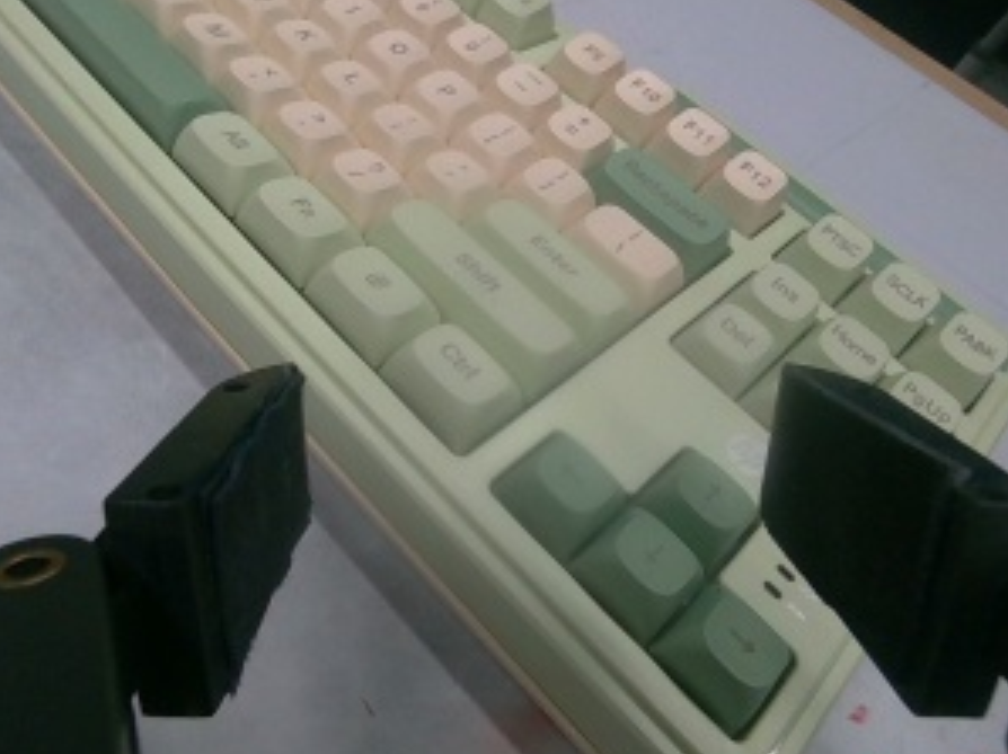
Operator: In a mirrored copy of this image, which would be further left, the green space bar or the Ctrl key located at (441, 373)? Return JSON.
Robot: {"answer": "the Ctrl key"}
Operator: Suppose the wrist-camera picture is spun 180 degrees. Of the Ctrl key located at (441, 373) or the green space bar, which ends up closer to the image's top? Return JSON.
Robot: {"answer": "the Ctrl key"}
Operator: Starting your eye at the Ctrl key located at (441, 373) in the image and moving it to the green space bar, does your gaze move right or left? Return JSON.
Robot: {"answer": "left"}
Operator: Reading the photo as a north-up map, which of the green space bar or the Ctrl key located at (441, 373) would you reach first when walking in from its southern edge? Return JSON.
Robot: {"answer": "the Ctrl key"}
